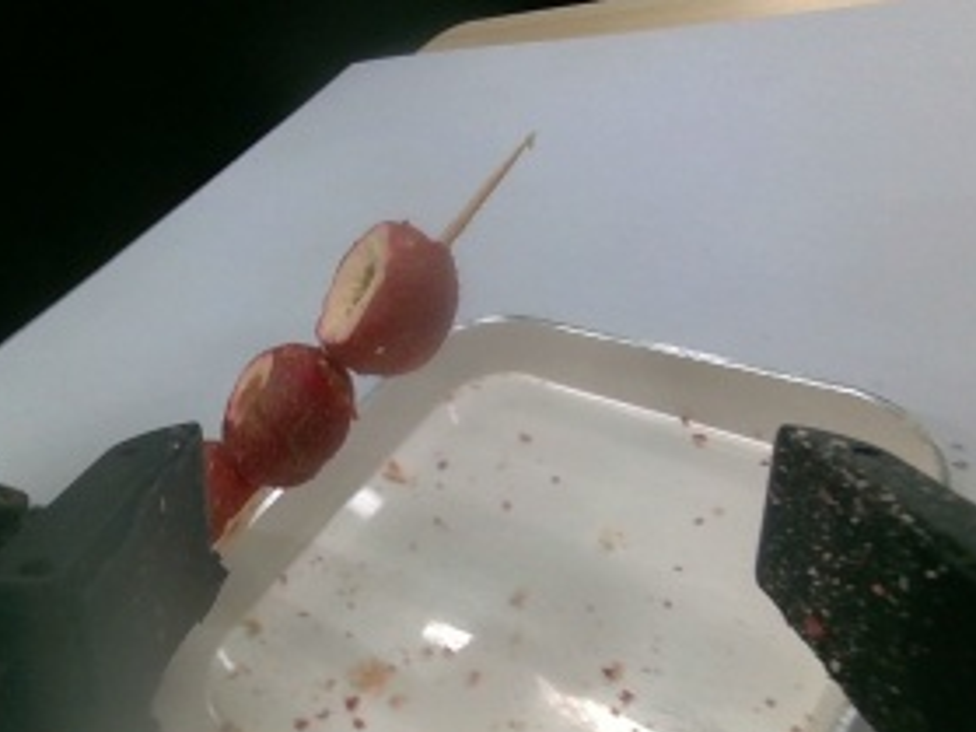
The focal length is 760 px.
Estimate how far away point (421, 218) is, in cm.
34.6
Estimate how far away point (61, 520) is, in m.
0.071
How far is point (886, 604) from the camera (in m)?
0.073
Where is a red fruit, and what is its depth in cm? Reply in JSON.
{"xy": [386, 316], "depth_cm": 13.9}
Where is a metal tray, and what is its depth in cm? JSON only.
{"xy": [494, 656], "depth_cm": 17.2}
